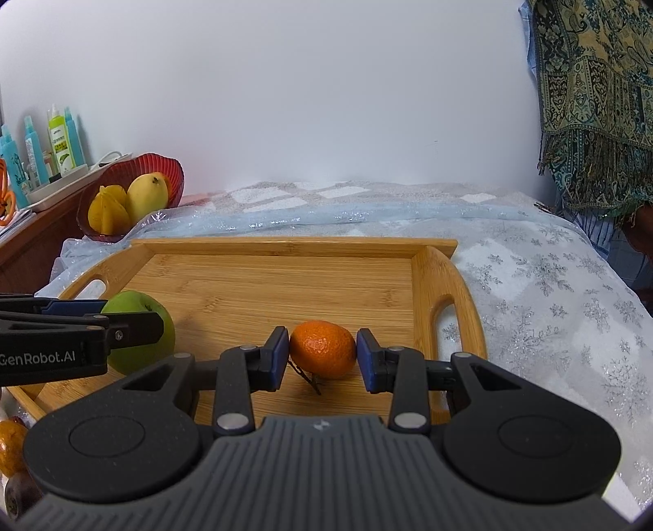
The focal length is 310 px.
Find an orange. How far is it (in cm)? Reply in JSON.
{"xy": [323, 349], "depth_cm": 13.3}
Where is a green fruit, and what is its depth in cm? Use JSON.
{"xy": [127, 360], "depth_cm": 15.0}
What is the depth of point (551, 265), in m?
0.26
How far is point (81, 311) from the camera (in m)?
0.15
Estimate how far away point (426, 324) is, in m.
0.20
